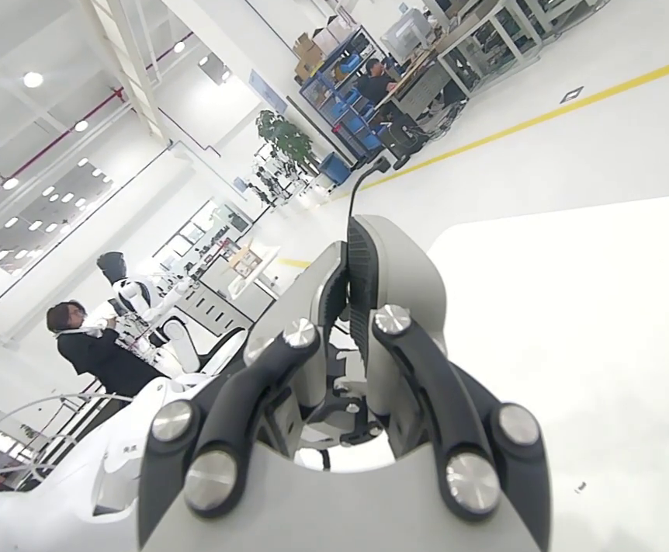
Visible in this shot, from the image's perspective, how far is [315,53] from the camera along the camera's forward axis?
4.063m

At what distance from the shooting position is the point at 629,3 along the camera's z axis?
227.2 centimetres

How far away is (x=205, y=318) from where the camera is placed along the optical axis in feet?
11.834

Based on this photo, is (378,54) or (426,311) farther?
(378,54)

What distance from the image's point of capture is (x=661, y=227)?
1.357 ft

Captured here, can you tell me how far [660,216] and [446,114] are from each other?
12.564 ft

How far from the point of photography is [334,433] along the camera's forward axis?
23.2 cm

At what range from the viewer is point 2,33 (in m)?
4.286

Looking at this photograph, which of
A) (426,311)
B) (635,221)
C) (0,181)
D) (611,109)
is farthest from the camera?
(0,181)

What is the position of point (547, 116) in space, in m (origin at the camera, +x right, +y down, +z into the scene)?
(1.456, -1.100, 2.179)

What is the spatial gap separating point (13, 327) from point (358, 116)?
255.12 inches

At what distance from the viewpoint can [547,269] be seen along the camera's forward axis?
19.99 inches

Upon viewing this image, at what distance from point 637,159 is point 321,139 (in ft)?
13.059

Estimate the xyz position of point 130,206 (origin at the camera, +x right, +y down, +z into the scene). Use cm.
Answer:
(-376.3, -134.7, 641.5)

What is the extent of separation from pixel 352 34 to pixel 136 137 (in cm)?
483.6

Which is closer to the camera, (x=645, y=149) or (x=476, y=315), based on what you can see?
(x=476, y=315)

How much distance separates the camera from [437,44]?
11.155ft

